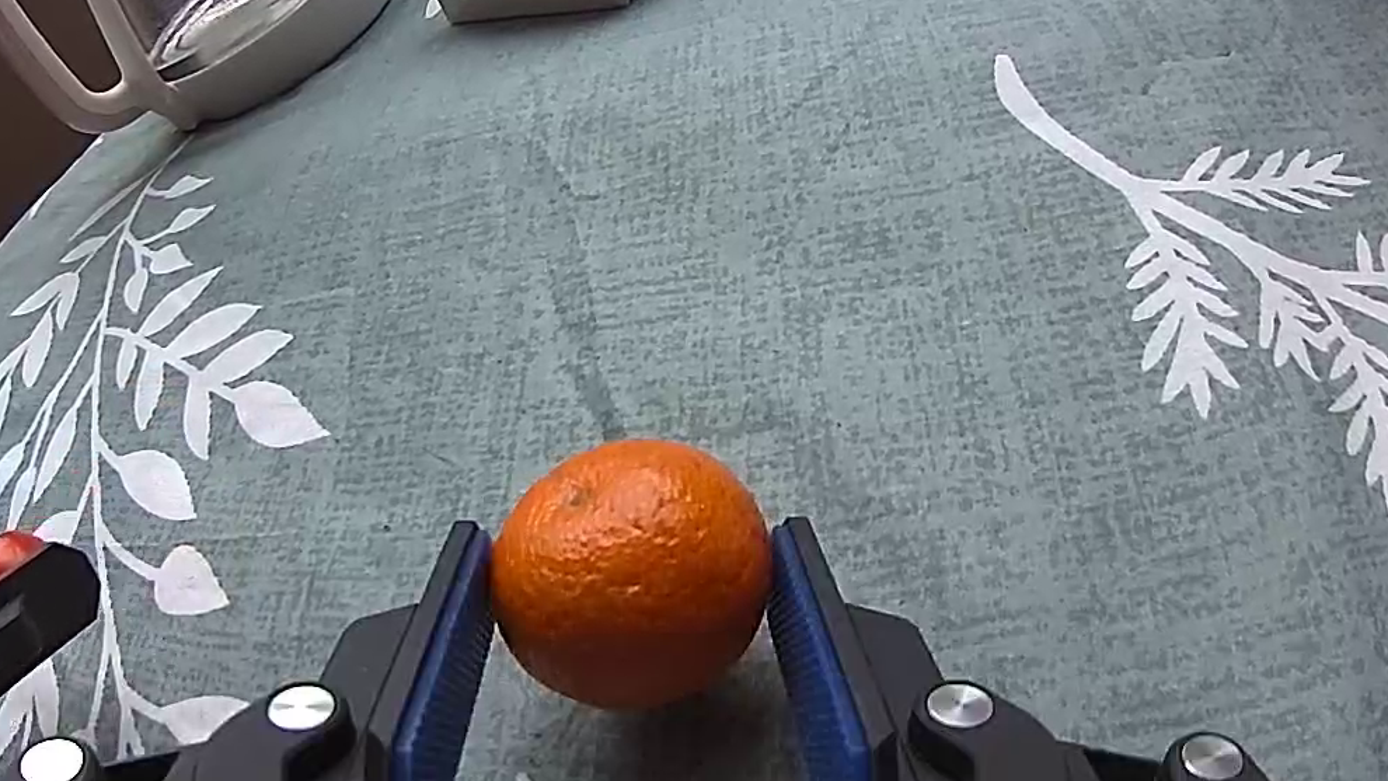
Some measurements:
Prompt: Is pulling the tomato at (3, 551) to the right in the photo a way to move it away from the orange at (634, 558)?
Response: no

Prompt: Scanning the picture right to left like Arabic text, which would you reach first, the orange at (634, 558) or the tomato at (3, 551)?
Response: the orange

